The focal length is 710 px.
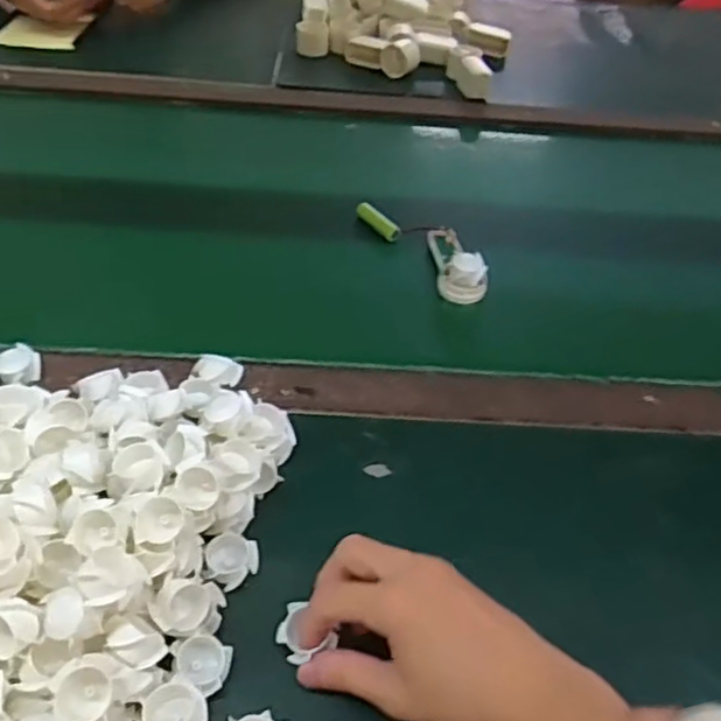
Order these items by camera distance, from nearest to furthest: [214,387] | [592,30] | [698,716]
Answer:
[698,716] < [214,387] < [592,30]

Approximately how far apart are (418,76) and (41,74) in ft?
1.495

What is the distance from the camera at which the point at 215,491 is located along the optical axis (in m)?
0.388

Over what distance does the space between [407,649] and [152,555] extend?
0.141 meters

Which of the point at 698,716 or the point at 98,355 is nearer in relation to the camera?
the point at 698,716

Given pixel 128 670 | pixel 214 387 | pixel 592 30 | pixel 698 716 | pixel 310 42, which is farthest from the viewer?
pixel 592 30

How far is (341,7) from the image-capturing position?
95.1 centimetres

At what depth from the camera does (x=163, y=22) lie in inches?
40.05

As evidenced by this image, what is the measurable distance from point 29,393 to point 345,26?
2.252 ft

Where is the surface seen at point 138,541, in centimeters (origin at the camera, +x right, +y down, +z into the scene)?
(-11.7, 9.5, 37.5)

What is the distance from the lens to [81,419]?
0.442 metres

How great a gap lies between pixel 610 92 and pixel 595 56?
6.6 centimetres

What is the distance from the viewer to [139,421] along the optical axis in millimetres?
436

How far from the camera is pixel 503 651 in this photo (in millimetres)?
329

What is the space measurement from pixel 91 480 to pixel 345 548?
0.482ft

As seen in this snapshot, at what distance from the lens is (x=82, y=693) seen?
33.6cm

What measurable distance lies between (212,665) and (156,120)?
71.5 centimetres

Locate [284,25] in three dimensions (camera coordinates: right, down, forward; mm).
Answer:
(-109, -478, 1018)

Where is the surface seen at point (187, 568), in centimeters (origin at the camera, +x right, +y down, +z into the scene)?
(-9.4, 11.3, 38.9)

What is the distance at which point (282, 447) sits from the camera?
18.16 inches

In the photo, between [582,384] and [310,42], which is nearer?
[582,384]

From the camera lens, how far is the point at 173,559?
0.374 metres

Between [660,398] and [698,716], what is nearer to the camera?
[698,716]
